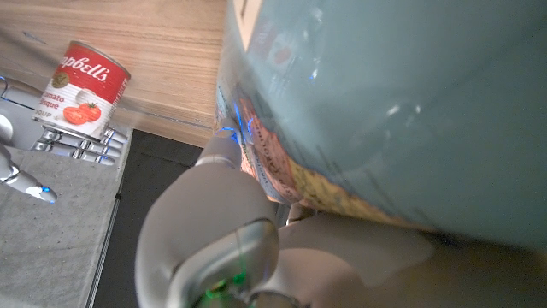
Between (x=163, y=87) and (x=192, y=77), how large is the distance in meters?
0.09

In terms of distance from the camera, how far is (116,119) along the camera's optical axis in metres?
0.69

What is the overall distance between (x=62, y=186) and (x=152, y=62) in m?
0.85

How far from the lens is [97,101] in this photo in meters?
0.24

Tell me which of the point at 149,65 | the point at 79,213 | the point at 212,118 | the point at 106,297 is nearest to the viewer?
the point at 149,65

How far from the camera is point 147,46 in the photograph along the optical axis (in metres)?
0.20

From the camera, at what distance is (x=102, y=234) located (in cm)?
90.9

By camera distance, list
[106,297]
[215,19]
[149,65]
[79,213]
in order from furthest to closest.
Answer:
[106,297], [79,213], [149,65], [215,19]

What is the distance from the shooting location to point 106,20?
0.584 feet

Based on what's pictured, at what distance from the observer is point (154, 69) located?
242 millimetres

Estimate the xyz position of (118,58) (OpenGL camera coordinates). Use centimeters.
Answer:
(-20.0, 12.3, -24.3)

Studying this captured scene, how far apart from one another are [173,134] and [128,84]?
337 millimetres

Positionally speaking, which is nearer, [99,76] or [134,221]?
[99,76]

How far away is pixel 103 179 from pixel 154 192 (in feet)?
0.76

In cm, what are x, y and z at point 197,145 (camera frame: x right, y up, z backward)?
(-27.7, 6.1, -67.7)

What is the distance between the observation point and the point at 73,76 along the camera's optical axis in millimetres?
228

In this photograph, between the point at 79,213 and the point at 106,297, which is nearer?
the point at 79,213

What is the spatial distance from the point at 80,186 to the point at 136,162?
0.21 m

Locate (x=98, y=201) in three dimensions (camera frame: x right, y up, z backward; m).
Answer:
(-0.794, -0.158, -0.856)

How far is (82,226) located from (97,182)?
7.05 inches

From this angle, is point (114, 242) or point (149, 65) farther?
point (114, 242)

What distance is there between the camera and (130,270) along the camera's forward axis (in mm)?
859

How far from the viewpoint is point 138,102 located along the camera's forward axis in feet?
1.32
